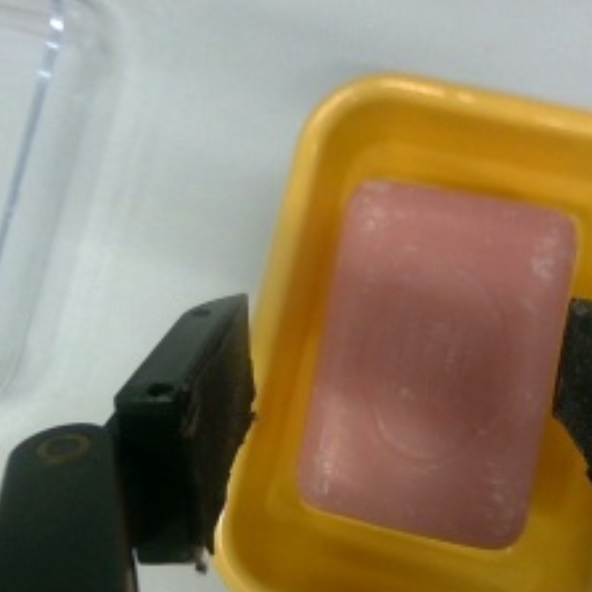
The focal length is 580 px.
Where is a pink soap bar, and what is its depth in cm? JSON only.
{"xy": [432, 389], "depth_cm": 12.5}
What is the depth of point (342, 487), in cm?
12.7
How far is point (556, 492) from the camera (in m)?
0.137
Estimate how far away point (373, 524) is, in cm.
12.9
